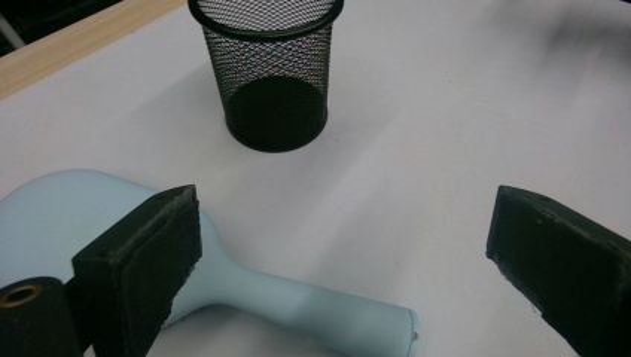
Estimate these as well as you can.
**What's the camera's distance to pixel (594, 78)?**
Depth: 31.1 centimeters.

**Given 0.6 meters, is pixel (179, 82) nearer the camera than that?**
Yes

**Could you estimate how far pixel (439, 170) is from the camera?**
I'd say 24.4 centimeters.

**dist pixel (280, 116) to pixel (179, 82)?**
12.6 centimeters or so.

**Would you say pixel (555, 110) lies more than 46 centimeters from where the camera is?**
No

